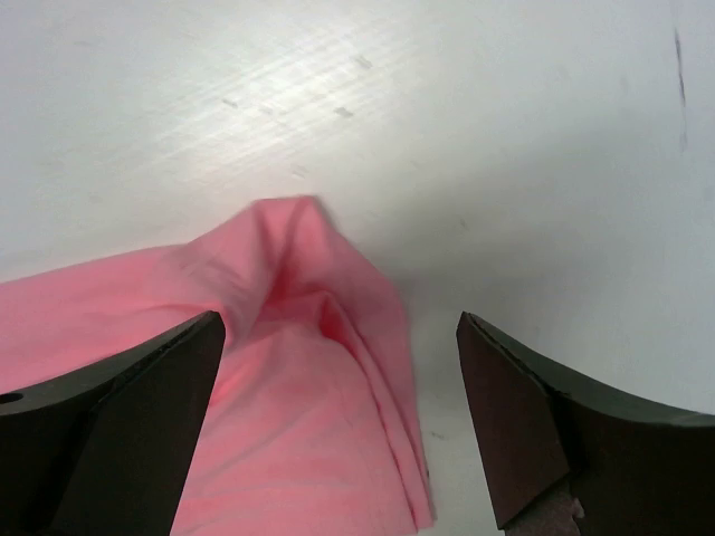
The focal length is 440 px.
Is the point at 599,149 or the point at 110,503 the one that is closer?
the point at 110,503

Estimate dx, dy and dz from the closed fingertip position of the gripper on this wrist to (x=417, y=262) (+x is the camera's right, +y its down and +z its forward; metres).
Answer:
(0.035, -0.022, 0.060)

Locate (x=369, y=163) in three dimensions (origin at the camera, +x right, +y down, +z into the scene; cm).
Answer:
(0.5, -5.0, 19.7)

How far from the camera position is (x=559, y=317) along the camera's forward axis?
213 mm

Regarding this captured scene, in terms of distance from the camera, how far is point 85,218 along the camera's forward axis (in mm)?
212

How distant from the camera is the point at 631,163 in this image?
0.626 ft

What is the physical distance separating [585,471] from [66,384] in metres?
0.093

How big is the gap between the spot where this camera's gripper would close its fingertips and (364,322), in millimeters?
69

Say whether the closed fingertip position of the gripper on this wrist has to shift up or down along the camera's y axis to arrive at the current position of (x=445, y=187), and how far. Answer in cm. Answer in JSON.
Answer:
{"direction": "up", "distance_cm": 5.6}

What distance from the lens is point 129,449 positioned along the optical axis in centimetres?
8.9

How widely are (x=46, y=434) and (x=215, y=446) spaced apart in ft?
0.624

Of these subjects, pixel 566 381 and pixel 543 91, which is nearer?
pixel 566 381

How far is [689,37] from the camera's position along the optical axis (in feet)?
0.577

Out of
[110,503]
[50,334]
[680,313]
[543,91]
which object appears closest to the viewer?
[110,503]

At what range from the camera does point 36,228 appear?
0.215 metres

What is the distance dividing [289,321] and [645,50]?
194 millimetres

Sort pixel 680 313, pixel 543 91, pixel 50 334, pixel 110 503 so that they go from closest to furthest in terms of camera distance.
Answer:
pixel 110 503 → pixel 543 91 → pixel 680 313 → pixel 50 334

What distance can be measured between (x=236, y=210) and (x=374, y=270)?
0.235ft

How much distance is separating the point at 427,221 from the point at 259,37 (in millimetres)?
108

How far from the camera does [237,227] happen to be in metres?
0.205

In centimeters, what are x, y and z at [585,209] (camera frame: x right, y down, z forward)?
(10.4, -3.0, 19.8)

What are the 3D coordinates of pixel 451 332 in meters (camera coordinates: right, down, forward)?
(0.047, 0.029, 0.218)

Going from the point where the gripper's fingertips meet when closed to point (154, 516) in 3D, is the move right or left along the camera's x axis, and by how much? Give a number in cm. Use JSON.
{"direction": "left", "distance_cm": 4.1}

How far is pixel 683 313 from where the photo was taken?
0.685 feet

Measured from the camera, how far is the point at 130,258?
0.709 feet

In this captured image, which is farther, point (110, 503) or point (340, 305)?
point (340, 305)

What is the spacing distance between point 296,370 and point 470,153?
134 mm
